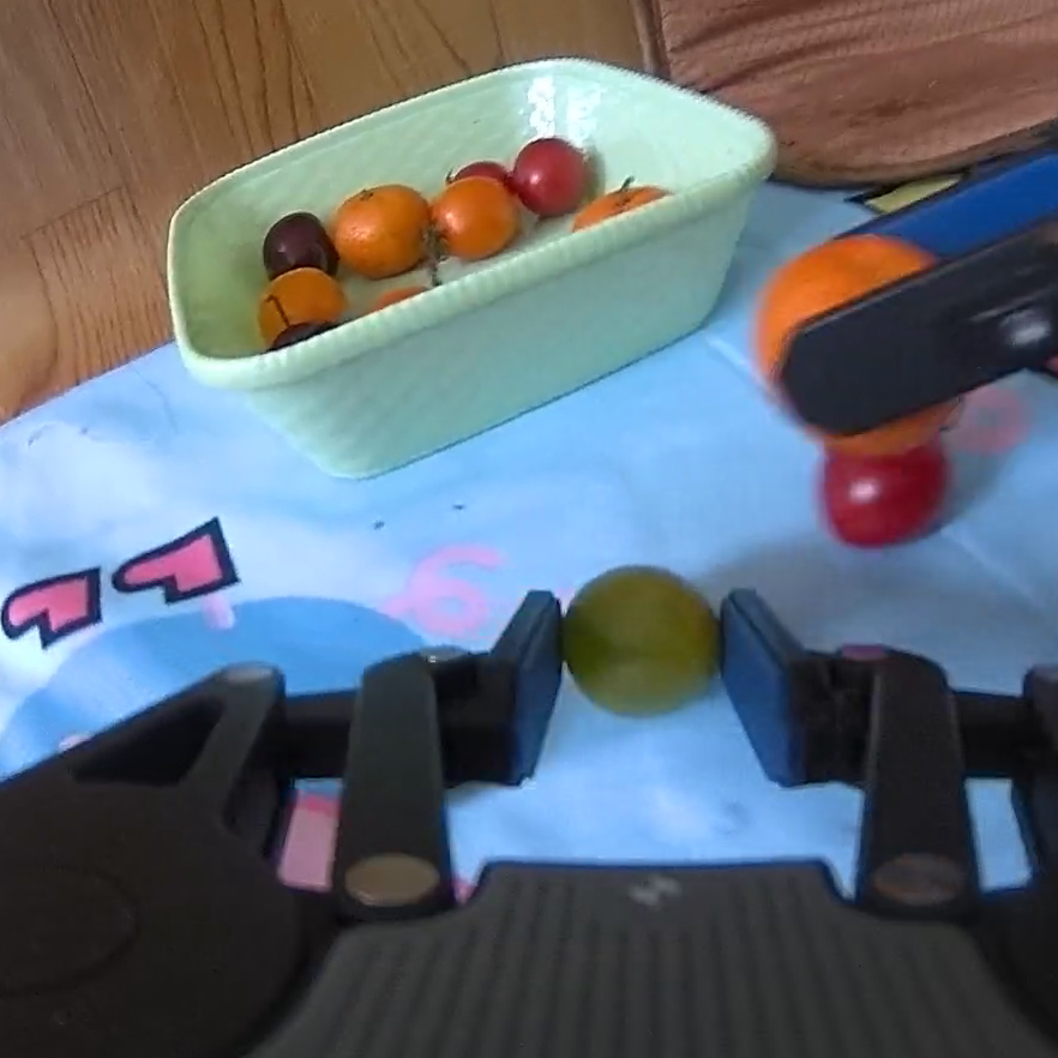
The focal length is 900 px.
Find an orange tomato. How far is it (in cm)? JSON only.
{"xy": [382, 227], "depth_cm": 30.1}
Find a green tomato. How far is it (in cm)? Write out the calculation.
Position in the image: (635, 638)
Opposite edges: (640, 566), (640, 715)
Size in the image = 715 - 566 = 149 px
Physical size ≈ 2.6 cm
Depth = focal length · physical size / size in the image = 900 · 2.6 / 149 = 15.7 cm
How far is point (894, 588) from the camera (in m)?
0.182
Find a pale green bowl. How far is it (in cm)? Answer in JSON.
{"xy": [515, 330], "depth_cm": 21.7}
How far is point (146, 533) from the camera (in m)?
0.225
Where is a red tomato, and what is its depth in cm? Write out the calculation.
Position in the image: (875, 503)
Opposite edges: (822, 504), (947, 487)
Size in the image = √((947 - 822)² + (504 - 487)²) = 126 px
Physical size ≈ 2.7 cm
Depth = focal length · physical size / size in the image = 900 · 2.7 / 126 = 19.3 cm
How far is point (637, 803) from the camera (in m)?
0.153
